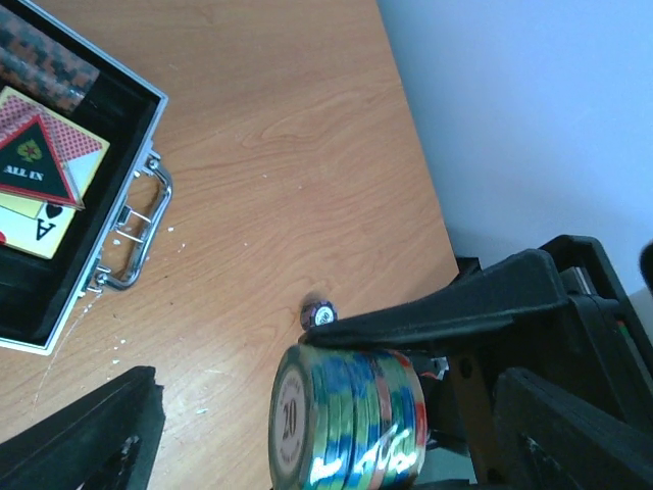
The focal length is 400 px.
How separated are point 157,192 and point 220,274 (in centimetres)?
9.1

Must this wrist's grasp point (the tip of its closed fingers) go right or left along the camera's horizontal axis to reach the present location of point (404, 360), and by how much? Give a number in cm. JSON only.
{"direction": "right", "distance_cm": 2.2}

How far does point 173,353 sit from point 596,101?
0.582m

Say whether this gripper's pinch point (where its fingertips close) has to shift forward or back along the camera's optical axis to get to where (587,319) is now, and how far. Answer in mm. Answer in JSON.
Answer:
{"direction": "forward", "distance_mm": 21}

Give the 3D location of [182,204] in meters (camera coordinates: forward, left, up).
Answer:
(0.349, 0.123, 0.036)

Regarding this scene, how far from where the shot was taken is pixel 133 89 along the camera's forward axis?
300 mm

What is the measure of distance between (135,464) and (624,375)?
12.6 cm

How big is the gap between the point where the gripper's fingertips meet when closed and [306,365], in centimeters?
1.0

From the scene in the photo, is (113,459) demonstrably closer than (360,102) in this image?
Yes

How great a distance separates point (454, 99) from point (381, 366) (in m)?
0.610

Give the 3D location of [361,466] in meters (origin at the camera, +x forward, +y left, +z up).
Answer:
(0.094, -0.009, -0.052)

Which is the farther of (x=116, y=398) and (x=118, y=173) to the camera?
(x=118, y=173)

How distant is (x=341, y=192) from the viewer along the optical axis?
1.609 feet

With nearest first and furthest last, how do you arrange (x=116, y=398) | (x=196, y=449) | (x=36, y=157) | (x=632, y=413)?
(x=116, y=398)
(x=632, y=413)
(x=36, y=157)
(x=196, y=449)

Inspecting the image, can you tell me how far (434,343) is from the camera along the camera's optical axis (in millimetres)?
130

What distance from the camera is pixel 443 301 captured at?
118 millimetres

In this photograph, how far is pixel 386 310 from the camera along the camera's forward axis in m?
0.116

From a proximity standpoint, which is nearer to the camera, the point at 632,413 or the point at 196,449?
the point at 632,413

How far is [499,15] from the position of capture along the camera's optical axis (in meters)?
0.537

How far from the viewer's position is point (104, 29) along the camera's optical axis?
31.3cm

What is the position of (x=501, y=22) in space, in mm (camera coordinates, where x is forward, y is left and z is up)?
(539, -243, 304)

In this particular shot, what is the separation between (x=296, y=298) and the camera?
1.412ft

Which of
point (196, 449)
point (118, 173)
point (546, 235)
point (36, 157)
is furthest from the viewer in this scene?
point (546, 235)

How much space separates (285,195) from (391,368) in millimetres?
339

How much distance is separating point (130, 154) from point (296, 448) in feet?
0.854

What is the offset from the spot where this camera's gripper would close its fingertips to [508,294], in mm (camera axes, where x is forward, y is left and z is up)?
(24, -54, 20)

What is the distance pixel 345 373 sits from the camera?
0.330ft
